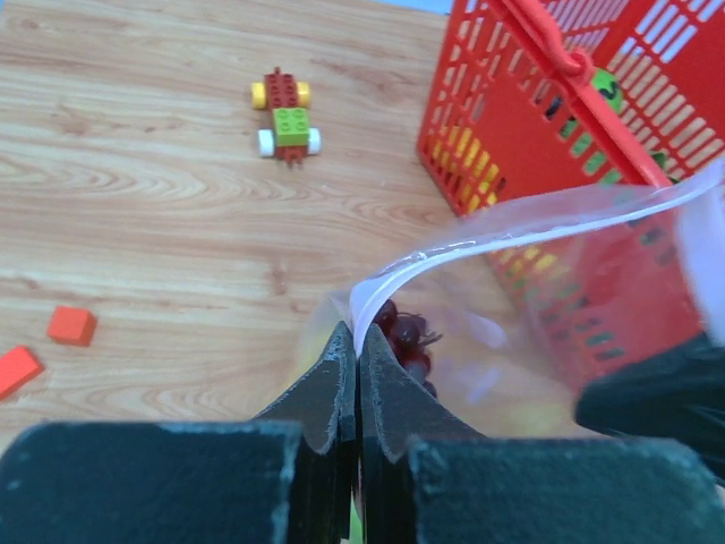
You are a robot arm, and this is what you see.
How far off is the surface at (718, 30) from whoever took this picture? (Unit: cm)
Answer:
Approx. 47.9 cm.
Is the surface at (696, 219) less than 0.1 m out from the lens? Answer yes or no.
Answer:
No.
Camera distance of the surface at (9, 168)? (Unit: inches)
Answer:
Approx. 17.7 in.
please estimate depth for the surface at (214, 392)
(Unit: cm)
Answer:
Approx. 40.8 cm.
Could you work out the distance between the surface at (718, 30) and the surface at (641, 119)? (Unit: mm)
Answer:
Approx. 117 mm.
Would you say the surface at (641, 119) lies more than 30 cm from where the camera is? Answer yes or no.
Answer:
Yes.
